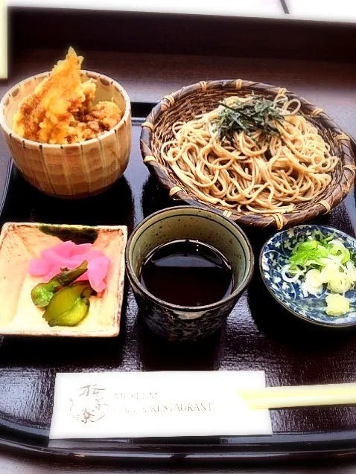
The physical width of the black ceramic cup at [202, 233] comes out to 9 cm.
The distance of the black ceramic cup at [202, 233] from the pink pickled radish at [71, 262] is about 9 cm.
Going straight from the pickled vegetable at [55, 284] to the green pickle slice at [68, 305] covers 2 cm.
